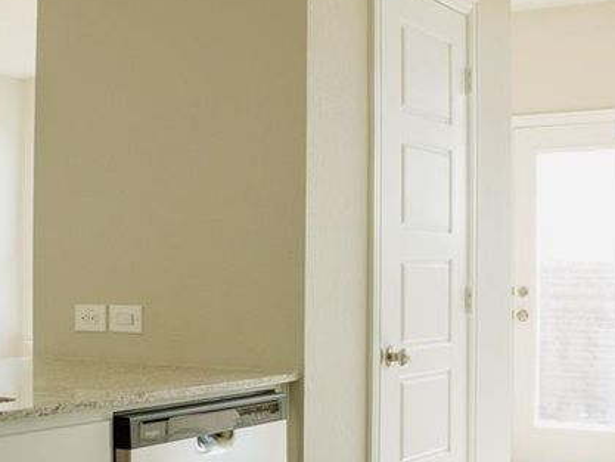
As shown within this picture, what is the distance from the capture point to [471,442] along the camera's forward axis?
3817 millimetres

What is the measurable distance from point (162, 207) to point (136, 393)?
2.89 feet

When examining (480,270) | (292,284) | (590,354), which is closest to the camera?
(292,284)

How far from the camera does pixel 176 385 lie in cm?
252

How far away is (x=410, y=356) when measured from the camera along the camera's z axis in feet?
11.2

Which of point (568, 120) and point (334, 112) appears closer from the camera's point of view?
point (334, 112)

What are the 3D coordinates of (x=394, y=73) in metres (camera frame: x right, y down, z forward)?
(0.28, -0.51, 3.36)

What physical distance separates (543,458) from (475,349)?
2800 millimetres

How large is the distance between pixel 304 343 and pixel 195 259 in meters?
0.45

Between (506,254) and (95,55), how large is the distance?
1.86 metres

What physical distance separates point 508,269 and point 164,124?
1698 mm

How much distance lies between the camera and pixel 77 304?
129 inches

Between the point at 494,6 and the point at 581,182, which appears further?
the point at 581,182

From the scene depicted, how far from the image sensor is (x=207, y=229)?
10.0 ft

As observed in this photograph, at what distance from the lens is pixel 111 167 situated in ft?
10.6

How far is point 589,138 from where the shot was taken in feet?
20.6

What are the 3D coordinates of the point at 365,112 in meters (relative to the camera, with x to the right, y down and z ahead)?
(0.18, -0.37, 3.20)

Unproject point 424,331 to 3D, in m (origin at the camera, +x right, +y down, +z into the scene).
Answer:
(0.40, 0.34, 3.49)

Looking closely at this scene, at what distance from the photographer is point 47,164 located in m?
3.35

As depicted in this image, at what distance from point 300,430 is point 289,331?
28cm

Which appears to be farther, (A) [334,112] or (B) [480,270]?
(B) [480,270]

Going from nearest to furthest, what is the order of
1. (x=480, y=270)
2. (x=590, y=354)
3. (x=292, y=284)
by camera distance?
(x=292, y=284), (x=480, y=270), (x=590, y=354)

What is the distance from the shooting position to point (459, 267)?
3757 mm
